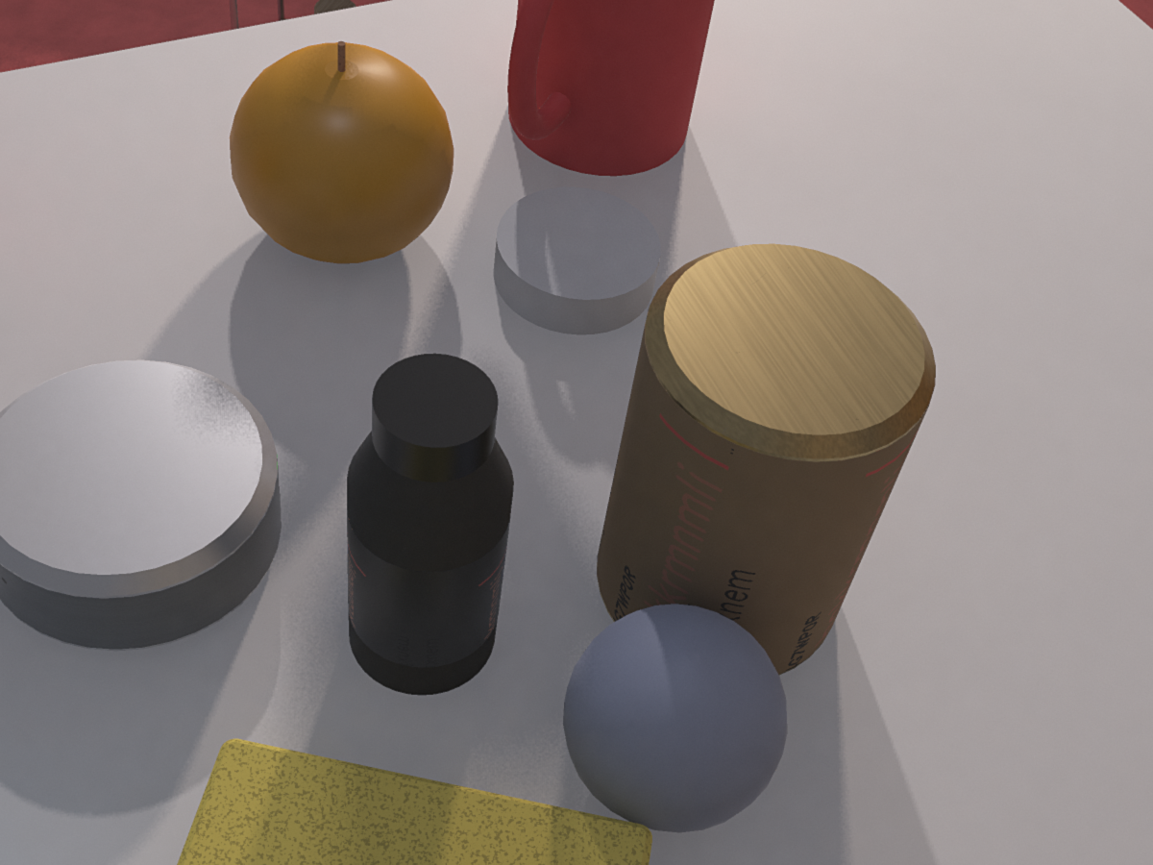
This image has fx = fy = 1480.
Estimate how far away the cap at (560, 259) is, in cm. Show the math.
Physical size ≈ 5.7 cm
Opposite edges: (495, 253), (657, 268)
Size in the image = sqrt((657 - 495)^2 + (268 - 253)^2) = 163 px
Depth = focal length * physical size / size in the image = 1480 * 5.7 / 163 = 51.8 cm
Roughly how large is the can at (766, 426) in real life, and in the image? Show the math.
Physical size ≈ 9.9 cm
Opposite edges: (707, 609), (822, 253)
Size in the image = sqrt((822 - 707)^2 + (609 - 253)^2) = 374 px
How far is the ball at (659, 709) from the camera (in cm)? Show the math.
Physical size ≈ 5.7 cm
Opposite edges: (574, 667), (776, 768)
Size in the image = sqrt((776 - 574)^2 + (768 - 667)^2) = 226 px
Depth = focal length * physical size / size in the image = 1480 * 5.7 / 226 = 37.3 cm
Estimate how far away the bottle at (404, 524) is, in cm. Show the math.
Physical size ≈ 4.1 cm
Opposite edges: (347, 524), (509, 524)
Size in the image = 509 - 347 = 162 px
Depth = focal length * physical size / size in the image = 1480 * 4.1 / 162 = 37.5 cm
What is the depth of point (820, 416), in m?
0.352
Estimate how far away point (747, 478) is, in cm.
35.7
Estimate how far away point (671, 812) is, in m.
0.366
